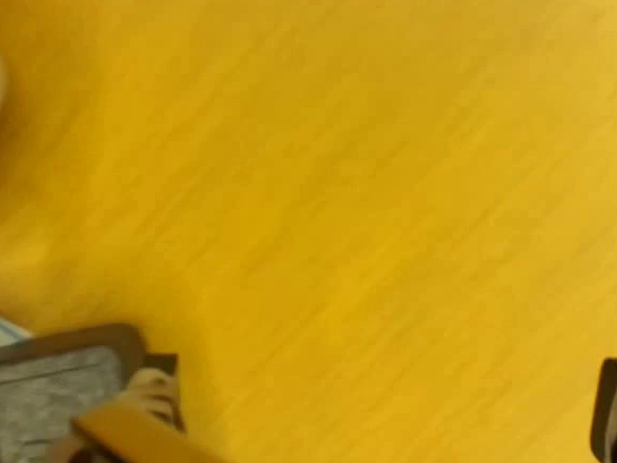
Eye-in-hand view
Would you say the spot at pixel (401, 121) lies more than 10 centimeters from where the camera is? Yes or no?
yes
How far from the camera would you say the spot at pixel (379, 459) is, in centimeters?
24.6
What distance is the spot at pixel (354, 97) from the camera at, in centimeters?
23.4
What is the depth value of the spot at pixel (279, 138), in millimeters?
235
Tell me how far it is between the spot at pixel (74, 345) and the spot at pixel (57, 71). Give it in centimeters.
8.3
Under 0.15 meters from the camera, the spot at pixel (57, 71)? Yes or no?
no
